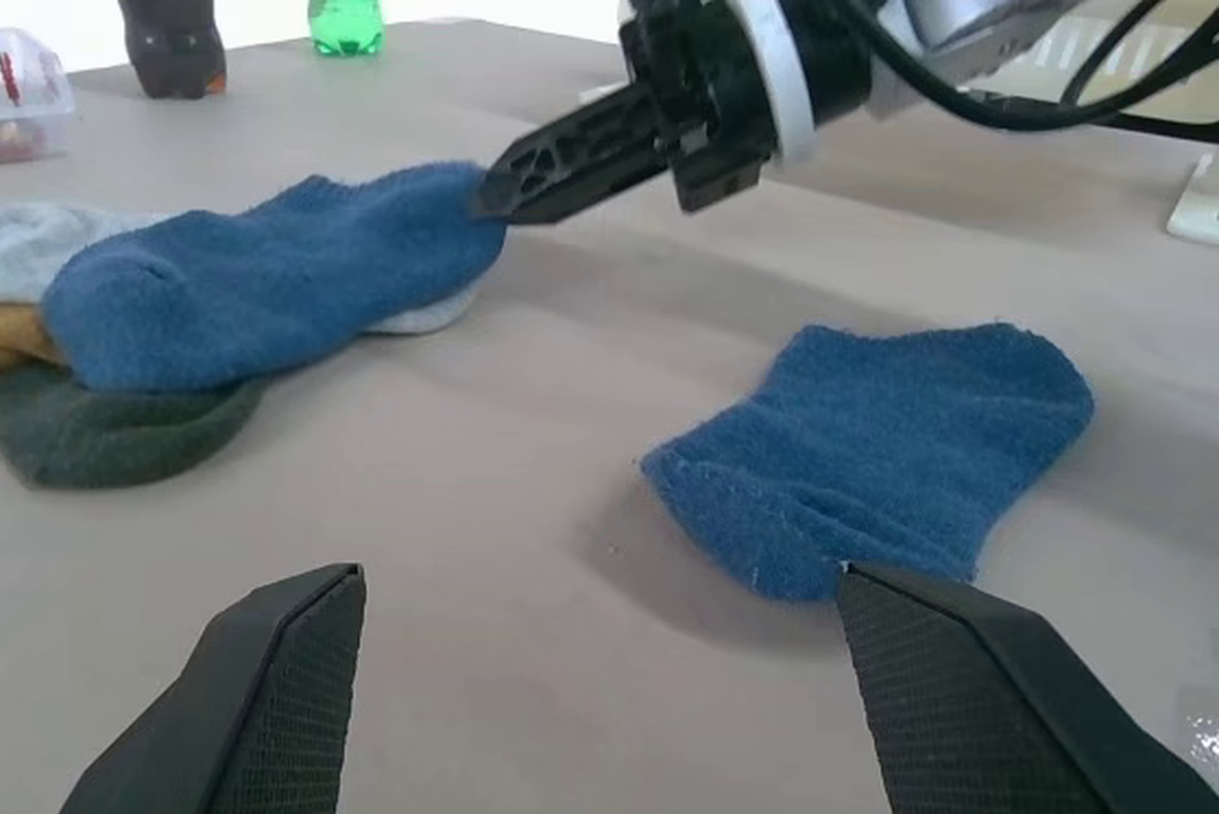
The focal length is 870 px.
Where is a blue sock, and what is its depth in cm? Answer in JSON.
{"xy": [203, 300], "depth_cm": 27.3}
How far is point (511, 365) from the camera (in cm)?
29.1
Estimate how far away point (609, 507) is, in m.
0.231
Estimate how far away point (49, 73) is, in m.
0.491
